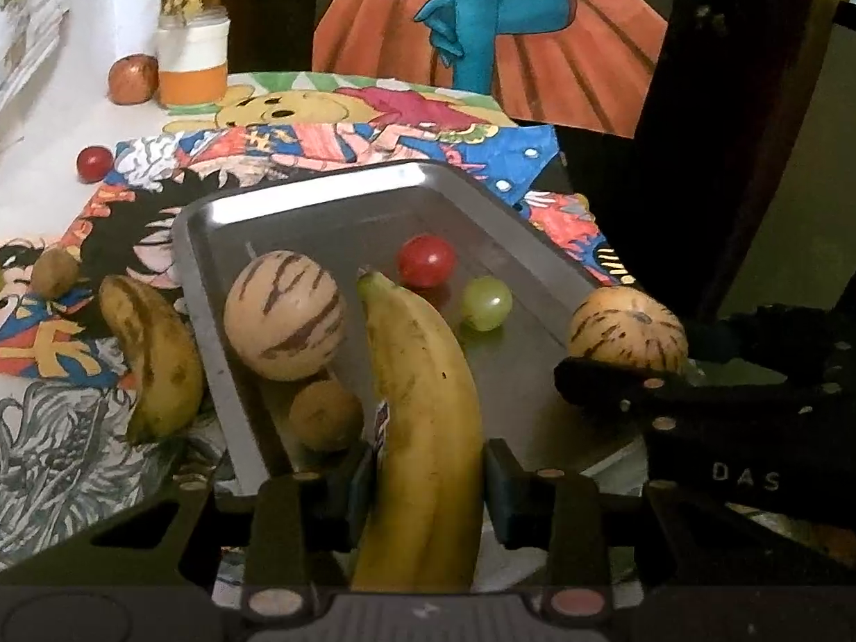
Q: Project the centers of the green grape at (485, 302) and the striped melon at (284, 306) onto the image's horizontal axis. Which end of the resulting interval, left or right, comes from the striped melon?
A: Left
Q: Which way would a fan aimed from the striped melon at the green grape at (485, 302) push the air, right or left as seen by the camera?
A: Right
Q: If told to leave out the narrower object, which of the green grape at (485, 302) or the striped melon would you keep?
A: The striped melon
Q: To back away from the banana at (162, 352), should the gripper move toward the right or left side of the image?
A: Right
